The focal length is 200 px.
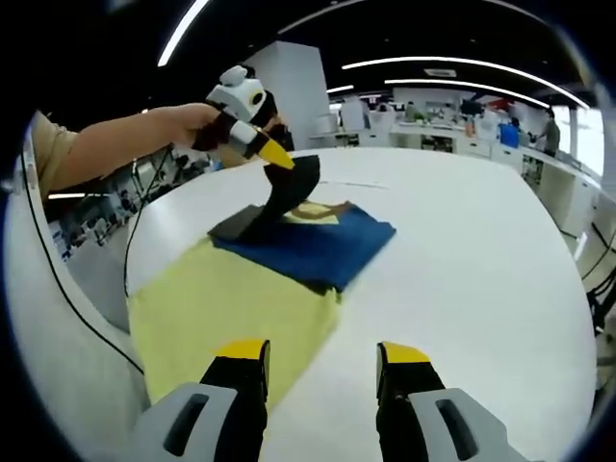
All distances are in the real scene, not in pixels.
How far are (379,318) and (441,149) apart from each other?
4.60m

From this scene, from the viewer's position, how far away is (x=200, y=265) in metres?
0.32

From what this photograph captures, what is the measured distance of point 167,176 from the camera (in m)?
3.82

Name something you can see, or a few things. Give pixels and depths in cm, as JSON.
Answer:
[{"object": "white table", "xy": [462, 250], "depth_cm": 21.9}]

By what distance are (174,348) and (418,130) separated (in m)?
2.72

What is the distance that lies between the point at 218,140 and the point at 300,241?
0.20 m

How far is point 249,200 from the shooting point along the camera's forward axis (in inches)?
21.46

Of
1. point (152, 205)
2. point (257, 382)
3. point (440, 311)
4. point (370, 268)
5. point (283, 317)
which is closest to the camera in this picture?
point (257, 382)

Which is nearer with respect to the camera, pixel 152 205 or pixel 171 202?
pixel 171 202

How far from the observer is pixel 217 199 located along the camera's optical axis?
0.65m

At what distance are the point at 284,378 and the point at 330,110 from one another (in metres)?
3.78

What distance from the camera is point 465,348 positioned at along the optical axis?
0.13 meters

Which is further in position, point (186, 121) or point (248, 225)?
point (248, 225)

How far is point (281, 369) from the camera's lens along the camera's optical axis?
155mm

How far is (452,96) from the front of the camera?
345.2 centimetres

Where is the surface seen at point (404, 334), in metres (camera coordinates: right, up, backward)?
(0.078, -0.080, -0.159)

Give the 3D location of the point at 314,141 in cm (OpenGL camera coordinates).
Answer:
(-5.2, 155.4, -278.6)

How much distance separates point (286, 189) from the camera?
28.3 centimetres
